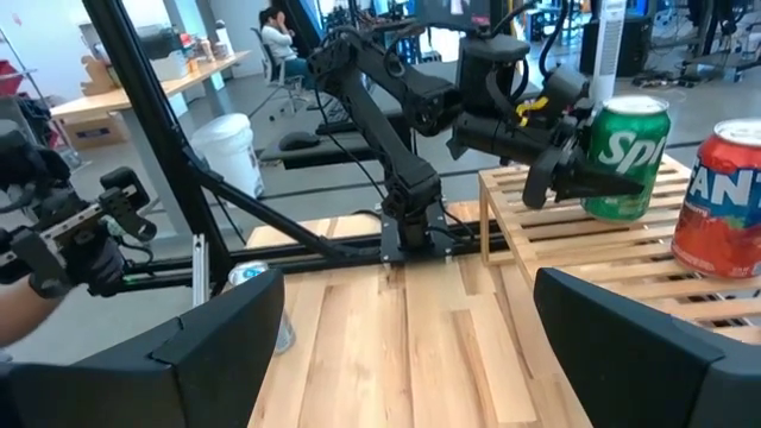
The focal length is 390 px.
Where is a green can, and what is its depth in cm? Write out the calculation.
Pixel: (633, 123)
Endpoints: (615, 221), (636, 95)
Span in the image = √((636 − 615)² + (221 − 95)²) = 128 px
Physical span ≈ 12.7 cm
Distance from the camera = focal length × physical span / span in the image = 390 × 12.7 / 128 = 38.7 cm
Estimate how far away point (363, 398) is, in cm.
46.8
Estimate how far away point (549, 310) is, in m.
0.10
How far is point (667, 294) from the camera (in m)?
0.32
